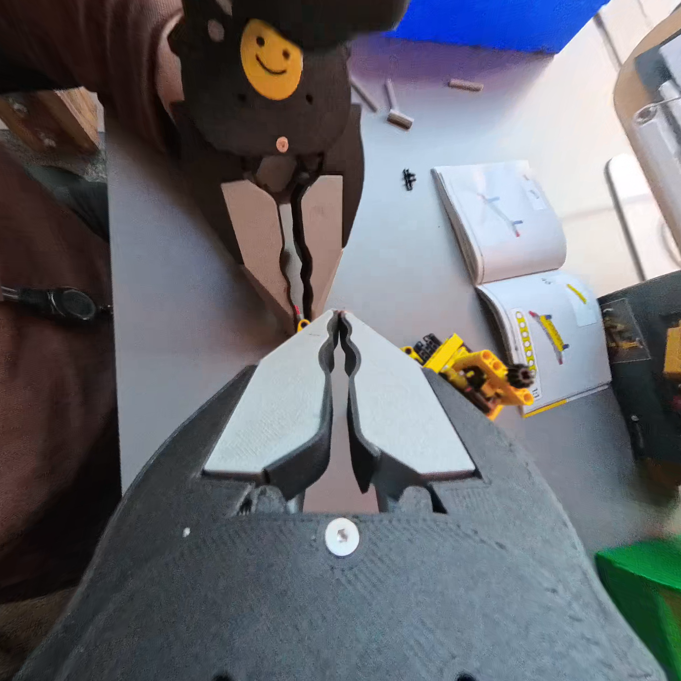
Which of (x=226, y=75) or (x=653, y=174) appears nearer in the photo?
(x=226, y=75)

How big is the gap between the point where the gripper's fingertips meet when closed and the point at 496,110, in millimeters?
329

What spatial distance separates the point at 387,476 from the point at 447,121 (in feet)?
1.153

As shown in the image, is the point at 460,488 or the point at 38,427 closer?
the point at 460,488

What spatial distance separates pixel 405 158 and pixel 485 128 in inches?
4.28

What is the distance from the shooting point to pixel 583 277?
28.4cm

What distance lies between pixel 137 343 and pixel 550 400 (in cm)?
31.8

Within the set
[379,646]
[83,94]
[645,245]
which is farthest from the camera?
[83,94]

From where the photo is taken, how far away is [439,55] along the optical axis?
0.309 metres

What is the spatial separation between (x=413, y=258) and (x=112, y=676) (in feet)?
0.839

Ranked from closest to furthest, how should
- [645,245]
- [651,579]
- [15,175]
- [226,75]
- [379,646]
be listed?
[379,646]
[226,75]
[651,579]
[15,175]
[645,245]

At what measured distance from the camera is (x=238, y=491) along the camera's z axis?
60 mm

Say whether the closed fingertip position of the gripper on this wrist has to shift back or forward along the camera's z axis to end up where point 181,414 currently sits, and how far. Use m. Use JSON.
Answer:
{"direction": "forward", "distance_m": 0.030}

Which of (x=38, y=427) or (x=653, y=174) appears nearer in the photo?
(x=38, y=427)

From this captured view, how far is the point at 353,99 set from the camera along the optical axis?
0.271 meters

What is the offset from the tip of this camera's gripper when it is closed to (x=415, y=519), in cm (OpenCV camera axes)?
(1.4, 4.7, -10.1)

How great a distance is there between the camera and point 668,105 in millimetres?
235

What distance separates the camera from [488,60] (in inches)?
12.77

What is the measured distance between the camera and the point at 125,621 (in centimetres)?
4.1

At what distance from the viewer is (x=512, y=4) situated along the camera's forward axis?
286 mm

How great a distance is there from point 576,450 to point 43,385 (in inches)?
16.03

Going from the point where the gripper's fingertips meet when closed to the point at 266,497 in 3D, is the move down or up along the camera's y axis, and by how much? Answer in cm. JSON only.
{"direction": "down", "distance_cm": 4.6}

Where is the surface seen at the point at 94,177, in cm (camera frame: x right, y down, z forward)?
(-79.7, -52.7, 92.4)

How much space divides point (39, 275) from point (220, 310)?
132 millimetres

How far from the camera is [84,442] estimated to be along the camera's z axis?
8.66 inches

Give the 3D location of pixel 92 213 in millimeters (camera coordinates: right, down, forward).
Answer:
(-305, -156, 351)

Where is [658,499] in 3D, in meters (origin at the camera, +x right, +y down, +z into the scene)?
(0.274, 0.137, 0.245)
